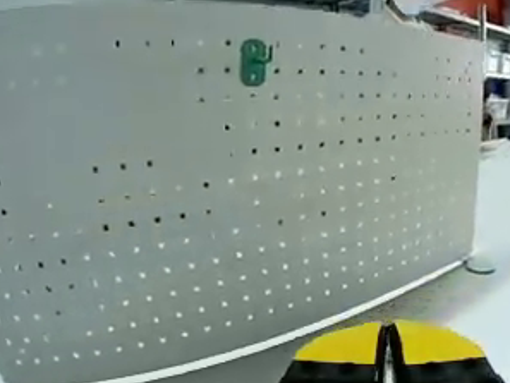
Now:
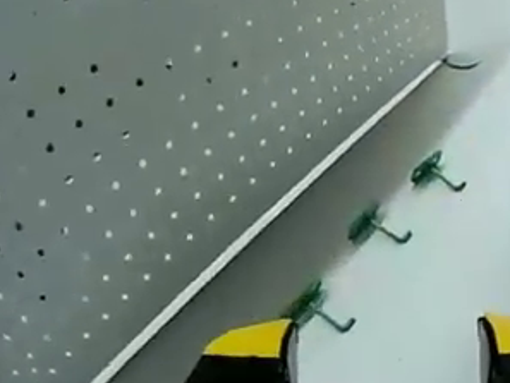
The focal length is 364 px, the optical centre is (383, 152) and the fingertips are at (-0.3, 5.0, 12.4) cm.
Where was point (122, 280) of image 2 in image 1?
[122, 337]
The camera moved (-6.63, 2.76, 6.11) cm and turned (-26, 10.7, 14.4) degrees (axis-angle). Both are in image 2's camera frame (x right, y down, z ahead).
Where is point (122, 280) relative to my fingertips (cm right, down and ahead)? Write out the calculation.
Match in image 1: (122, 337)
Lens distortion: too large to triangulate
Estimated depth ≈ 21.3 cm
Right of the camera ≈ -19.9 cm
Down from the camera ≈ 9.8 cm
From the fingertips = (right, down, depth) - fingertips = (-19.9, 9.8, 21.3) - (-0.3, 5.0, 12.4) = (-19.6, 4.8, 8.9) cm
Would closing now pinch that exact spot? no
